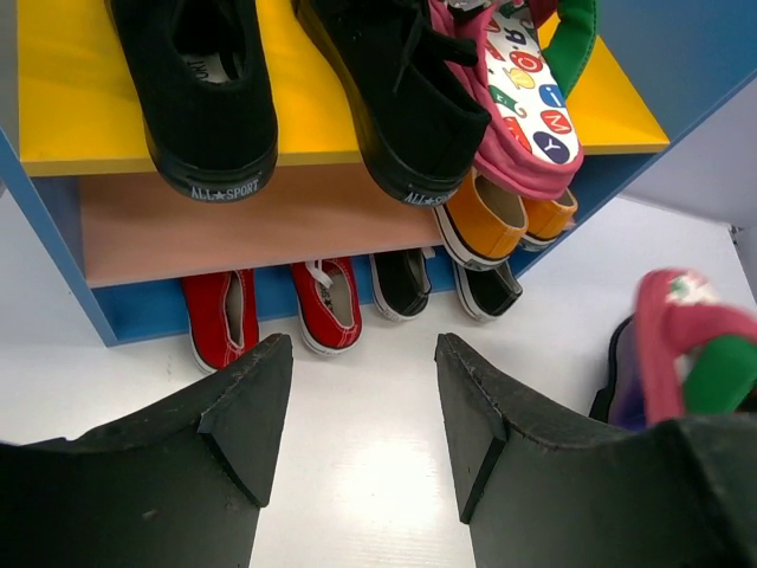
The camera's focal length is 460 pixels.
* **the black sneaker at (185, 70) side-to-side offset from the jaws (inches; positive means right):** -3
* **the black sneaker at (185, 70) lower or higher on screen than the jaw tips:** higher
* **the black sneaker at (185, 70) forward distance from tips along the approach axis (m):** 0.11
